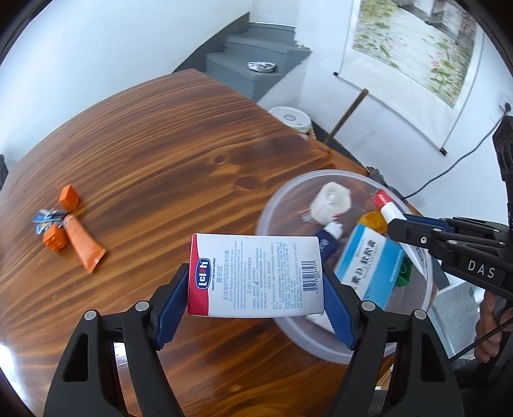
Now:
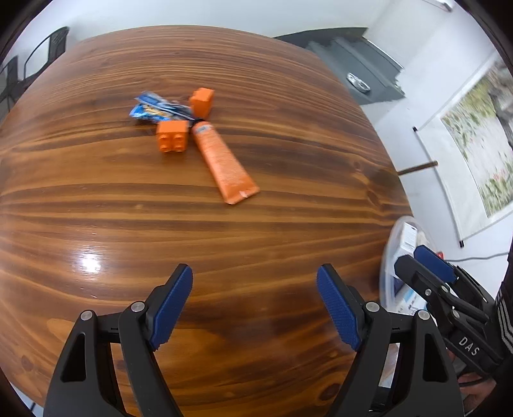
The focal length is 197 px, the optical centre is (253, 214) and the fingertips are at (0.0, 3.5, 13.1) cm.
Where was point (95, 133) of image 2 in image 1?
[28, 255]
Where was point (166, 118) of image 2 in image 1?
[49, 227]
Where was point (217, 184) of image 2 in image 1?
[82, 261]
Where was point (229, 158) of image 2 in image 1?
[82, 236]
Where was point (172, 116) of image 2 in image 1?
[52, 223]
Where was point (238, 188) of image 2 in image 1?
[91, 257]
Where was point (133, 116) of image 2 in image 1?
[38, 234]
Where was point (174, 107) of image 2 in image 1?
[52, 215]
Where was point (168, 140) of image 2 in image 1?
[52, 244]
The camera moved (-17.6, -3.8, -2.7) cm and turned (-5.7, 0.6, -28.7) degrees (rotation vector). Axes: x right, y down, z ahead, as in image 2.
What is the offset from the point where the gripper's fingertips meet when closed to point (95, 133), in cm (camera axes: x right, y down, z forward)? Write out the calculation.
Same point in image 1: (28, 255)
Lens distortion: too large to triangulate
Estimated depth ≈ 18.1 cm
Right of the camera ≈ -20.7 cm
Down from the camera ≈ -10.6 cm
From the fingertips = (right, down, depth) - fingertips = (-20.7, -10.6, 18.1) - (0.0, 3.5, 13.1) = (-20.7, -14.1, 5.0) cm
Between the fingers? no
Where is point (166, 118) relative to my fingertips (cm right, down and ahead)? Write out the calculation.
Same point in image 1: (49, 227)
Lens distortion: too large to triangulate
Estimated depth ≈ 19.4 cm
Right of the camera ≈ -10.1 cm
Down from the camera ≈ -11.2 cm
From the fingertips = (right, down, depth) - fingertips = (-10.1, -11.2, 19.4) - (0.0, 3.5, 13.1) = (-10.1, -14.7, 6.3) cm
Between the fingers? no
